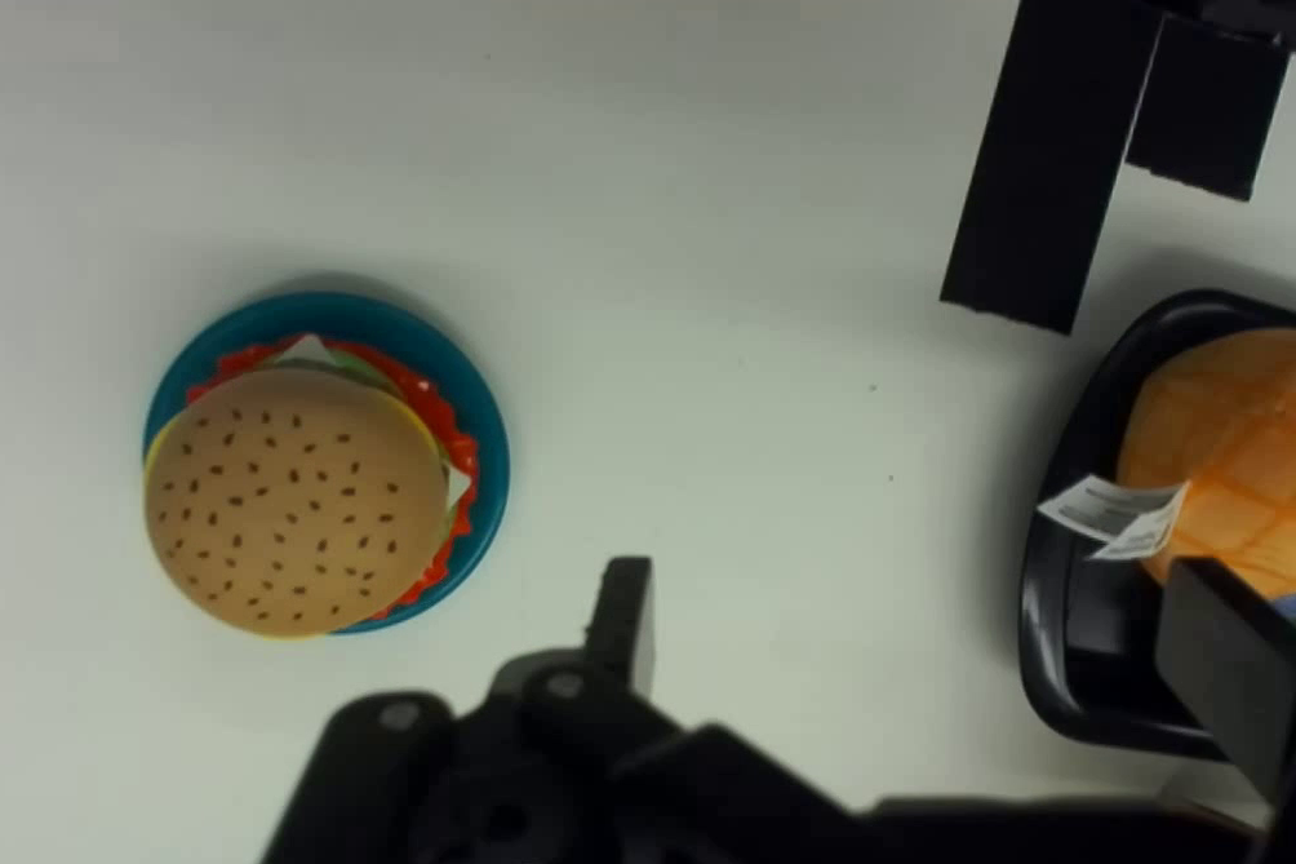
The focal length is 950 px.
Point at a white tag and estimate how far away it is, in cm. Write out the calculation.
Position in the image: (1115, 514)
Opposite edges: (1040, 513), (1175, 524)
Size in pixels = sqrt((1175 - 1040)^2 + (524 - 513)^2) = 135 px
Actual size ≈ 3.4 cm
Distance from the camera = focal length * actual size / size in pixels = 950 * 3.4 / 135 = 23.9 cm
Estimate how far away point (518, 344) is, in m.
0.289
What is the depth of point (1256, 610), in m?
0.135
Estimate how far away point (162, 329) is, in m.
0.267
